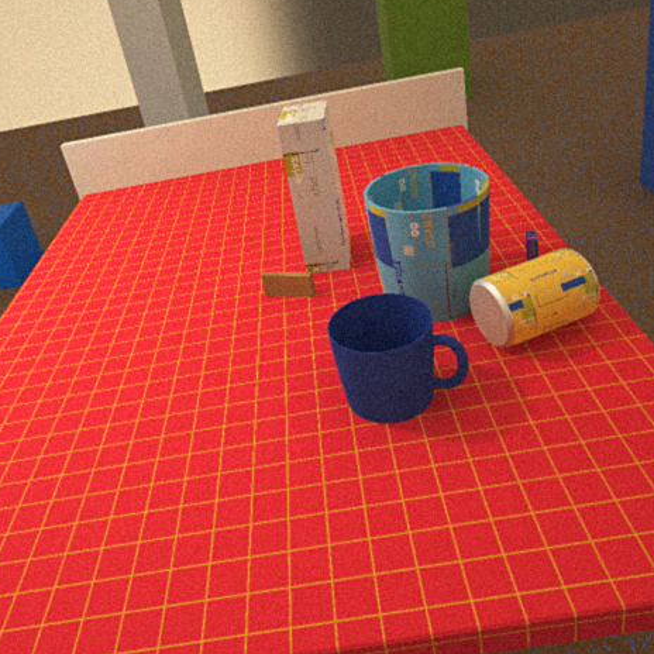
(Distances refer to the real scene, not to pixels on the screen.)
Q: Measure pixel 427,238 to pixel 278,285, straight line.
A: 23.4 centimeters
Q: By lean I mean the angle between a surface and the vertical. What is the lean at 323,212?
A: 0 deg
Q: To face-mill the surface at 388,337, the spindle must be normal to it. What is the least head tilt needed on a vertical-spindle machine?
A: 85 deg
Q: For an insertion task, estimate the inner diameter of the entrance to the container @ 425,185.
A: 12.8 centimeters
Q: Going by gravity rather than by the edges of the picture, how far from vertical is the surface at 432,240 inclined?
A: 2 deg
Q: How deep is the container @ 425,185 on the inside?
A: 13.7 centimeters
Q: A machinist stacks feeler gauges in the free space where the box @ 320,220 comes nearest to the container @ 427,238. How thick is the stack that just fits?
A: 6.9 centimeters
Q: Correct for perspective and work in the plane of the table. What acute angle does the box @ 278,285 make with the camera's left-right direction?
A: 16 deg
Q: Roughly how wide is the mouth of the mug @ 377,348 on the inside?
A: 9.5 centimeters
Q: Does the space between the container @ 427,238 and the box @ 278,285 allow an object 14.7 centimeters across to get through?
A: no
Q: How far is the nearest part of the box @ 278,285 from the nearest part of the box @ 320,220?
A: 4.7 centimeters
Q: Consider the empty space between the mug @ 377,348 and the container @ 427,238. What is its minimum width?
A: 6.9 centimeters
